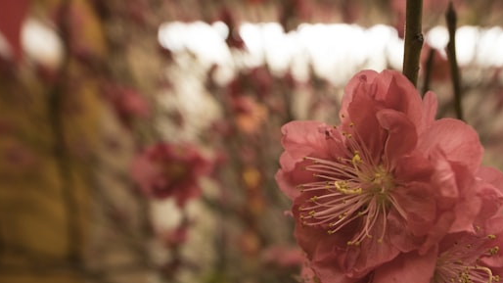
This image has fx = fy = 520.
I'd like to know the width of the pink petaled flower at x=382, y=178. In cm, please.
Somewhere near 4.1 centimetres.
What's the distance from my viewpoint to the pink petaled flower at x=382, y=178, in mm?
It's about 113 millimetres away.
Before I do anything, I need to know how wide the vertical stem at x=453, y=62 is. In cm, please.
Around 0.2 centimetres across.
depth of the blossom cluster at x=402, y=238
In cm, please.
Maybe 10.5 centimetres.
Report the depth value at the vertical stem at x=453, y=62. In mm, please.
I'd estimate 129 millimetres.
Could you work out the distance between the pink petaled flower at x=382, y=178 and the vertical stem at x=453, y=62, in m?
About 0.039 metres apart.
